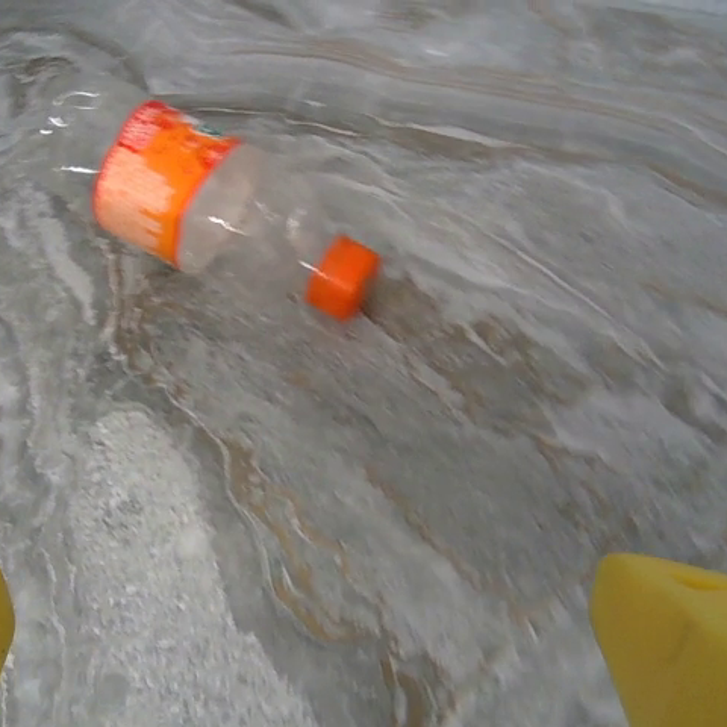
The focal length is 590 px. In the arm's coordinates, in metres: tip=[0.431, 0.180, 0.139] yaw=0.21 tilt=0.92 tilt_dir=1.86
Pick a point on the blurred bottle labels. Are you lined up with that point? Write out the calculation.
Blurred bottle labels: at (153, 179)
Spot straight below the gripper: (337, 630)
Gap right in the picture ≈ -0.060 m
Gap up in the picture ≈ 0.155 m
Picture right, in the arm's axes = (cos(yaw), sin(yaw)) = (cos(0.21), sin(0.21)) = (0.978, 0.208)
Picture up, in the arm's axes = (-sin(yaw), cos(yaw)) = (-0.208, 0.978)
Move = gap right · picture right + gap up · picture up = -0.060 · (0.978, 0.208) + 0.155 · (-0.208, 0.978) = (-0.091, 0.139) m
New position = tip + move = (0.431, 0.180) + (-0.091, 0.139) = (0.340, 0.319) m
Distance to move = √((-0.091)² + 0.139²) = 0.166 m
Lined up (within 0.02 m)? 0.166 ≥ 0.02, so no
